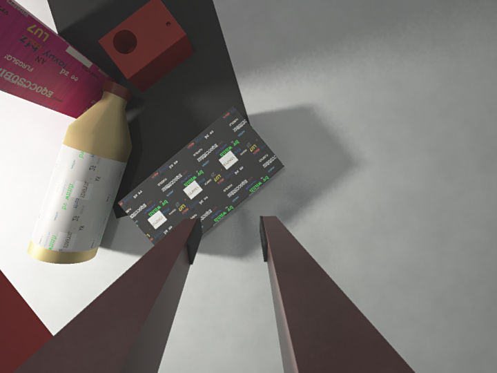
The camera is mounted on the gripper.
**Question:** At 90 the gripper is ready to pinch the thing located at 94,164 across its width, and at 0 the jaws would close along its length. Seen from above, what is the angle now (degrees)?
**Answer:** 69

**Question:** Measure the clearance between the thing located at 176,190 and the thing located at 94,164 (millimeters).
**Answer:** 16

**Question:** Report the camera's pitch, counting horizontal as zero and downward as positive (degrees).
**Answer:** 89

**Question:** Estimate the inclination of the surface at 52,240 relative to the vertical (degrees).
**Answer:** 79

